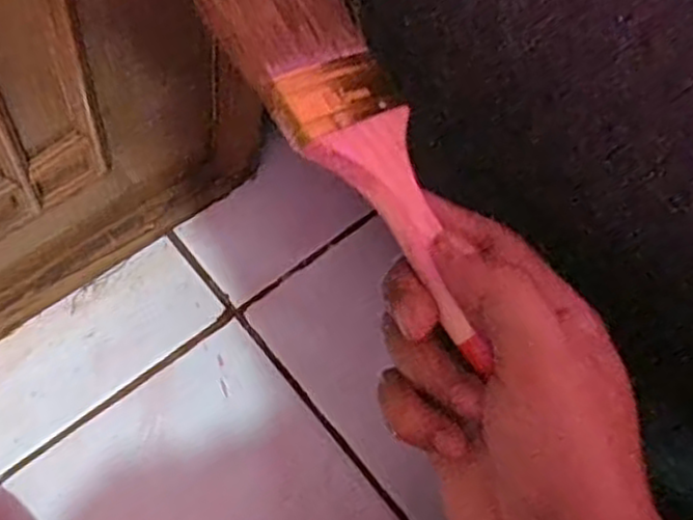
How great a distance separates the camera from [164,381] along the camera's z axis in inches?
20.50

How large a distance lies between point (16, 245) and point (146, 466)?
165 millimetres

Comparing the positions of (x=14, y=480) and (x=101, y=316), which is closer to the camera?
(x=14, y=480)

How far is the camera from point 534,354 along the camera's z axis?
0.820ft

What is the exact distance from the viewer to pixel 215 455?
0.491 m

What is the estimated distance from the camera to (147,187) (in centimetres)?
53.2

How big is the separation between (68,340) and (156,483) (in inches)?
4.63

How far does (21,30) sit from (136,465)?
0.281m

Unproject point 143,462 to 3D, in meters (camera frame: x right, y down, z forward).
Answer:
(-0.131, 0.131, 0.487)

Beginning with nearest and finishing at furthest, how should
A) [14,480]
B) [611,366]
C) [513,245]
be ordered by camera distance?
[611,366] < [513,245] < [14,480]

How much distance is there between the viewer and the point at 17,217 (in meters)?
0.435

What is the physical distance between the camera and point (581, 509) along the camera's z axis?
24.5 cm

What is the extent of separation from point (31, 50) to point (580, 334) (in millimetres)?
265

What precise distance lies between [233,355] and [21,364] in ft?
0.474

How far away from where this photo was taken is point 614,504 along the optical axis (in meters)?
0.245

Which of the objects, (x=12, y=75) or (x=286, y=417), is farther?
(x=286, y=417)

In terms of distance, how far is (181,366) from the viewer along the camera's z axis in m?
0.527

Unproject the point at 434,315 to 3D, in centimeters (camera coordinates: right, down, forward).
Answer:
(3.1, 2.0, 28.1)

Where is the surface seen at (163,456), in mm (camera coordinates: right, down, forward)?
(-118, 127, 490)

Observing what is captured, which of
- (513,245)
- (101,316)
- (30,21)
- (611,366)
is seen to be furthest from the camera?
(101,316)

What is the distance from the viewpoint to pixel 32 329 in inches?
20.41

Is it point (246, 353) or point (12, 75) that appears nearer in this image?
point (12, 75)

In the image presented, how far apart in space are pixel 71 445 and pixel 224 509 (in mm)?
110
